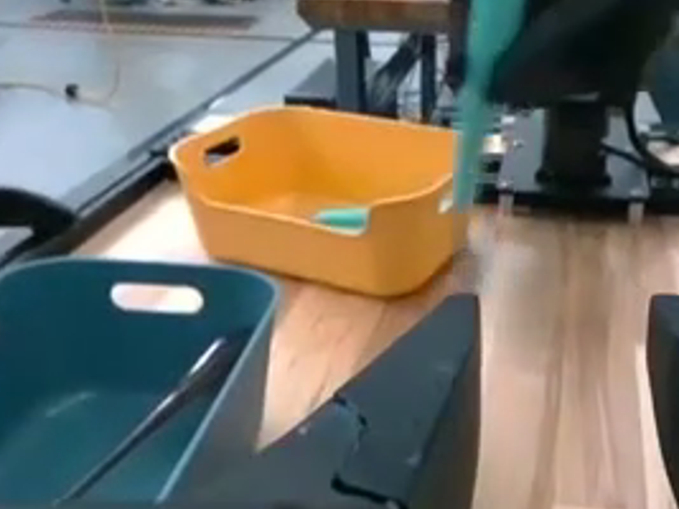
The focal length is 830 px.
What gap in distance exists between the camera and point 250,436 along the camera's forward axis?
415 mm

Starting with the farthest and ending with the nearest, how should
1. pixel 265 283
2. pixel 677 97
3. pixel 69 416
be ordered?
pixel 69 416 → pixel 265 283 → pixel 677 97

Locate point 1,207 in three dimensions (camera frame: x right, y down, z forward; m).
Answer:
(-0.239, -0.036, 0.649)

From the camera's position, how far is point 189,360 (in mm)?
463

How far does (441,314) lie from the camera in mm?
98

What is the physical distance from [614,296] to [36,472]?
357mm

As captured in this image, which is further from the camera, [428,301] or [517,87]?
[428,301]

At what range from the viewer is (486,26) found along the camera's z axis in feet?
0.874

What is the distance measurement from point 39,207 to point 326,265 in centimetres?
22.1

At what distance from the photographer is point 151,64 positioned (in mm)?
4545

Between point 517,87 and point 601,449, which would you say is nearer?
point 517,87

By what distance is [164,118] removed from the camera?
148.47 inches

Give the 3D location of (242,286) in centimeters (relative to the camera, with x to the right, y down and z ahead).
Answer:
(-4.7, 1.6, 44.2)

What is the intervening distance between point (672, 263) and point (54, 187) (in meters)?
2.866

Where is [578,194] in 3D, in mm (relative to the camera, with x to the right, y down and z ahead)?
(199, -49, 663)

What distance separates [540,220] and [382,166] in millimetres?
137

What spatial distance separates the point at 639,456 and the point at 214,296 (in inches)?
9.17

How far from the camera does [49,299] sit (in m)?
0.459

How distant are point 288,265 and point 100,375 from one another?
0.161 m

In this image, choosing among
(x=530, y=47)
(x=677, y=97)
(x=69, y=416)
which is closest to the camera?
(x=530, y=47)

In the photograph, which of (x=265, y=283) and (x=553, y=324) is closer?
(x=265, y=283)

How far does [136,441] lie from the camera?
41.1 centimetres

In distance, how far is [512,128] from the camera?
813 millimetres
